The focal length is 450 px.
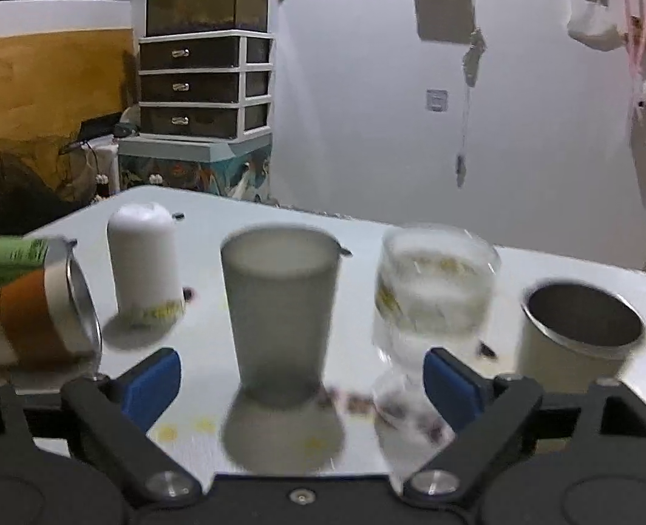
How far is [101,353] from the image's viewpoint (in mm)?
340

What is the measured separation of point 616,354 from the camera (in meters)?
0.200

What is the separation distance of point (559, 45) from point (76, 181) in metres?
1.309

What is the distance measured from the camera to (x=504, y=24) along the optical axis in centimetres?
92.9

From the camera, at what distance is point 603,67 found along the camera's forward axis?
870mm

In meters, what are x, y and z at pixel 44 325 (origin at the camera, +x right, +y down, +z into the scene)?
(-0.205, 0.048, 0.286)

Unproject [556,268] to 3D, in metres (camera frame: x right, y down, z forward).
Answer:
(0.291, 0.010, 0.510)

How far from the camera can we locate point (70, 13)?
3.464 feet

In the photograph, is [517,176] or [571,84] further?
[517,176]

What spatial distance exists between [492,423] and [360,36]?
1181 mm

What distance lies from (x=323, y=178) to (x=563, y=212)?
675 mm

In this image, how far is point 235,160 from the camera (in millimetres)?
1122

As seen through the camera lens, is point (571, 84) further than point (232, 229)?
Yes

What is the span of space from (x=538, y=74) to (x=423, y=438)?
3.266 feet

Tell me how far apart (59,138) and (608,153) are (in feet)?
4.954

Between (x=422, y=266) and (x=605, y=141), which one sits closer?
(x=422, y=266)

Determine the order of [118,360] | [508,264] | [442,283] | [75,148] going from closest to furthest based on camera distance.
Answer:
[442,283]
[118,360]
[508,264]
[75,148]

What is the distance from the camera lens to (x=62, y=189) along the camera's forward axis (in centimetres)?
110.9

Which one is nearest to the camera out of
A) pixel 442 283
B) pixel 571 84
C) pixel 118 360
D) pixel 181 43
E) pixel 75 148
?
pixel 442 283

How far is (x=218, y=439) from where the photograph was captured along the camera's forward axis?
0.273 meters

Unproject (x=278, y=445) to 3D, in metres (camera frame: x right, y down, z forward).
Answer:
(-0.027, 0.118, 0.273)

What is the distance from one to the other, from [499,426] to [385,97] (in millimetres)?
1158

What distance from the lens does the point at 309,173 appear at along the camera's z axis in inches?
50.46
